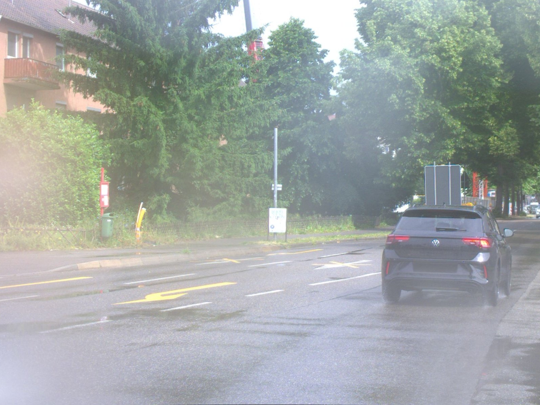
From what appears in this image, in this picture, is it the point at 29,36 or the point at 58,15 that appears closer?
the point at 29,36

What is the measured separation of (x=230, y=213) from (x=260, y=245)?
9.10m

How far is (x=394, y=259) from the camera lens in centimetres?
1724

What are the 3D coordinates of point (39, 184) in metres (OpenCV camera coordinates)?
(-8.62, -0.68, 43.19)

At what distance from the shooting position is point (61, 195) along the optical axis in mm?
43389

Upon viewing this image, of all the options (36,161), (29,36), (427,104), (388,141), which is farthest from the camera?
(388,141)

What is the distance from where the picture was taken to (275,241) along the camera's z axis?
132 feet

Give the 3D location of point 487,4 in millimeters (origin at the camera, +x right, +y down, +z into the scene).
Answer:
(12270, -11107, 65295)

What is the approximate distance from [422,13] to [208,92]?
22333 millimetres

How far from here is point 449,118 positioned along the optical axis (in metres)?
57.8

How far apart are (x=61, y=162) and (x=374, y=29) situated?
32330mm

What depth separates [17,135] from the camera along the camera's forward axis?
43.8m

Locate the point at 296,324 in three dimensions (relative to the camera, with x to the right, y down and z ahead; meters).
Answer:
(0.34, 1.56, 14.93)

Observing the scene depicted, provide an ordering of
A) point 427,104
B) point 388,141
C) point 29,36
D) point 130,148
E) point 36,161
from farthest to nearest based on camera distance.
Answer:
1. point 388,141
2. point 427,104
3. point 29,36
4. point 130,148
5. point 36,161

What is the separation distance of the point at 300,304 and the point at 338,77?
55.7 m

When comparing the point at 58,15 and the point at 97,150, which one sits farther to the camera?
the point at 58,15

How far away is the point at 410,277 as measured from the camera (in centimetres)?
1711

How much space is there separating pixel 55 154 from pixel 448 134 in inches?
1275

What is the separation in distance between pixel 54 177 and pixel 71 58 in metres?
6.38

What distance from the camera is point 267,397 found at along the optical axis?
30.4ft

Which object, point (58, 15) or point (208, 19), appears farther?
point (58, 15)

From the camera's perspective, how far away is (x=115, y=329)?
44.7 feet

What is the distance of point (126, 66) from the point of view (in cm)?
4953
